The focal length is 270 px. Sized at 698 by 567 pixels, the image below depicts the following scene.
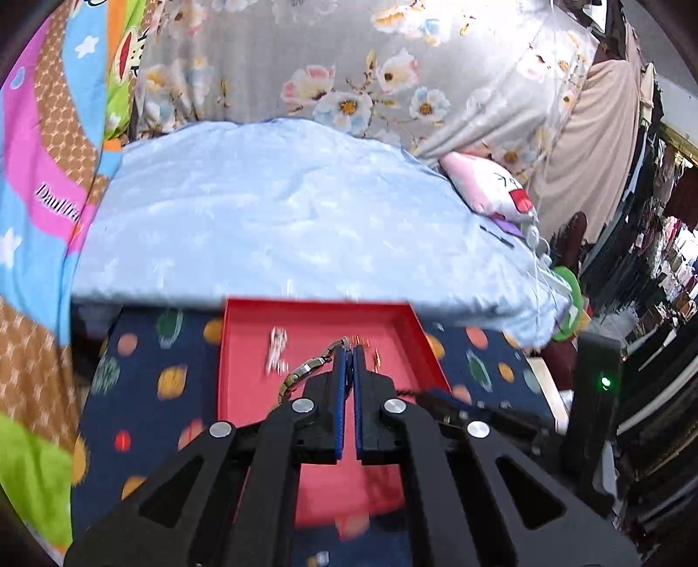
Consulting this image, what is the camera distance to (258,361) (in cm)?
28.9

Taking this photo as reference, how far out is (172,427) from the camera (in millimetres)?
198

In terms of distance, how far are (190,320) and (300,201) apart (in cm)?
32.4

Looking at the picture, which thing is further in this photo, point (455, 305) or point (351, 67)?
point (351, 67)

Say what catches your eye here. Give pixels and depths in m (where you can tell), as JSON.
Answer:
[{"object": "red tray", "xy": [419, 332], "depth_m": 0.335}, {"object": "silver watch", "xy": [305, 371]}]

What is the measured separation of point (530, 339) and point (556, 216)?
2.874 ft

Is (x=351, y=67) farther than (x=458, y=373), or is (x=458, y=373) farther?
(x=351, y=67)

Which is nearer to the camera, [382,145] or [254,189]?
[254,189]

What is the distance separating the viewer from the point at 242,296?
29.2cm

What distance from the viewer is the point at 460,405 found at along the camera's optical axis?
17.9 cm

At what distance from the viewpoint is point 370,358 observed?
0.34 m

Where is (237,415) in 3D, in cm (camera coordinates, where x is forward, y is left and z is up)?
(23.3, 11.4, -13.5)

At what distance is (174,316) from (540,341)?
76.4cm

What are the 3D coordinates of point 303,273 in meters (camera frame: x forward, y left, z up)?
(0.369, 0.063, 0.013)

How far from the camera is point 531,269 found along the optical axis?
66.2 cm

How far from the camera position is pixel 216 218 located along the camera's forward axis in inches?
15.76

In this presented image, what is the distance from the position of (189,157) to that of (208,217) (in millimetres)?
329

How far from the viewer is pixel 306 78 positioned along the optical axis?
734 millimetres
